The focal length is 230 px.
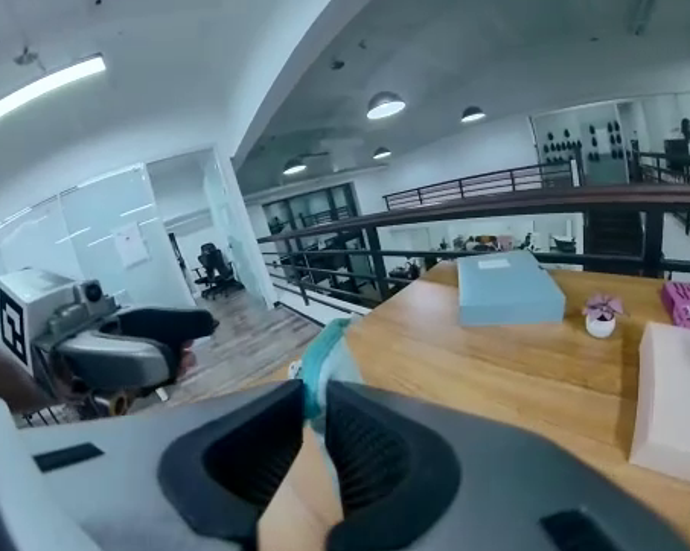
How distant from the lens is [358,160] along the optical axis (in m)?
5.70

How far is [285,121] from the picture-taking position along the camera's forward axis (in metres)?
4.28

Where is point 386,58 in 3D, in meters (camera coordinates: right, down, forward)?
(0.791, -3.647, 2.992)

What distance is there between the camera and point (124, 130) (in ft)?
5.52

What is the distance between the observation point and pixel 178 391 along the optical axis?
1714 mm

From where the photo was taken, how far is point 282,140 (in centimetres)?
491.2

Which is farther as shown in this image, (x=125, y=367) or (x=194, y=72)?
(x=194, y=72)

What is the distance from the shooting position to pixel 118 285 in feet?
6.06

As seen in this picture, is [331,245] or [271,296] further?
[331,245]

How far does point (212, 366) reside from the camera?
206.0 cm

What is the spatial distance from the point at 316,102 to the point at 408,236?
4948 millimetres

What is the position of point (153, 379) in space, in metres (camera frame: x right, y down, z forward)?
(-0.120, 0.068, 0.110)

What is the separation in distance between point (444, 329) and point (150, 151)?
326.4 cm

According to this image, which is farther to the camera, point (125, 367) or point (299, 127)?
point (299, 127)

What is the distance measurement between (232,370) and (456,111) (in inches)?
271.26

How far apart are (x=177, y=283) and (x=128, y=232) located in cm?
83.4

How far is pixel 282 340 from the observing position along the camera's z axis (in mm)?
2267
